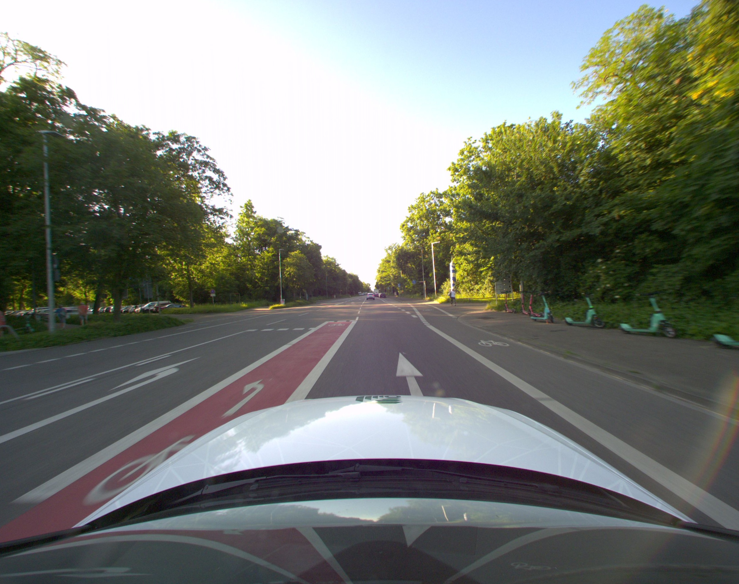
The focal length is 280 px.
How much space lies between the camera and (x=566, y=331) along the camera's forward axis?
8663 millimetres

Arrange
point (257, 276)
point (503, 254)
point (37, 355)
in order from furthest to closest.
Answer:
point (257, 276) → point (503, 254) → point (37, 355)

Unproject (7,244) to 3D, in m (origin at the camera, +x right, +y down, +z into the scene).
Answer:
(-17.60, -2.17, 13.24)

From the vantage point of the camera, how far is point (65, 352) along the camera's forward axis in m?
9.10

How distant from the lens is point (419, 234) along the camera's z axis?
51.0m

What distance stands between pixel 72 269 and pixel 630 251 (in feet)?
86.3

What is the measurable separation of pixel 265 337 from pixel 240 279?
192 ft

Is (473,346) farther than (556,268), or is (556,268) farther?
(556,268)

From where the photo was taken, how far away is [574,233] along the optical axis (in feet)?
35.4

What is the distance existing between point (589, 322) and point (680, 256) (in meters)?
3.50

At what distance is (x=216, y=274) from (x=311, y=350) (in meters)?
50.0

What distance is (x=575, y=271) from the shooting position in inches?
505

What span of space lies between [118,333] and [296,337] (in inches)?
406

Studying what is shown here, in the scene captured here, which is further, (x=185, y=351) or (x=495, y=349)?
(x=185, y=351)

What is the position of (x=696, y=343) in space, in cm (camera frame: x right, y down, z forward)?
(711, 116, 611)

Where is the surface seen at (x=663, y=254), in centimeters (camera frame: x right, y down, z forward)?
(994, -121, 952)

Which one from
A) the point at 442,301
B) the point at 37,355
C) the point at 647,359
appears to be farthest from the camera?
the point at 442,301

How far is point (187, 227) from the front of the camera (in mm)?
13827

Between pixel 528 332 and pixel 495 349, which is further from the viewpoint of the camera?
pixel 528 332

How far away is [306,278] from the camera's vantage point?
4485cm

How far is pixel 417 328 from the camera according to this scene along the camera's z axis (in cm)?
1112

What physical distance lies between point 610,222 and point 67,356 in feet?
62.3

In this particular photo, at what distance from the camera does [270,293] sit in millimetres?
54693
